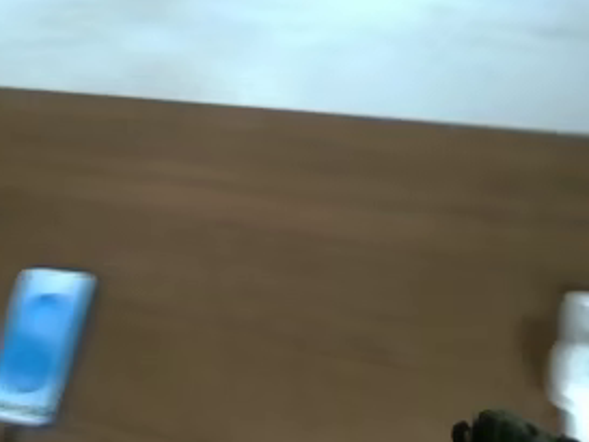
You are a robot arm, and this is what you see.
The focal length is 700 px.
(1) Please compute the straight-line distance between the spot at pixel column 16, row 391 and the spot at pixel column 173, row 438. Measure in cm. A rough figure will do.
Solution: Approximately 16 centimeters.
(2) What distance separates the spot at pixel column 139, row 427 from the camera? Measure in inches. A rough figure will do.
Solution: Roughly 24 inches.
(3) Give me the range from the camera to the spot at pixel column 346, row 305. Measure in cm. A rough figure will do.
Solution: About 68 centimeters from the camera.
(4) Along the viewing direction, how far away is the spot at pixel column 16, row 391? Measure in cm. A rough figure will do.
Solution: The camera is 62 centimeters from the spot at pixel column 16, row 391.
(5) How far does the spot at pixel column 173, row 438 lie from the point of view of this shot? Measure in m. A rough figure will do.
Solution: I'd estimate 0.61 meters.
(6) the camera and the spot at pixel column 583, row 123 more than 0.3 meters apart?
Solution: yep
